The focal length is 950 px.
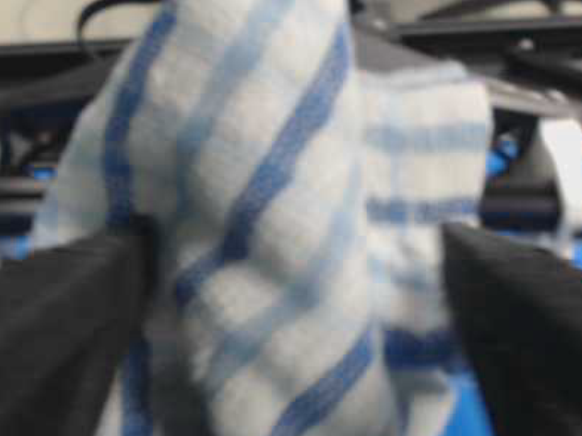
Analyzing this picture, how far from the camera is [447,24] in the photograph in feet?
2.684

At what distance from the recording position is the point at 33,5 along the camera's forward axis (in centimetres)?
240.5

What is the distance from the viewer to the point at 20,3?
2417 millimetres

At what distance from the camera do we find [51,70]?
809 millimetres
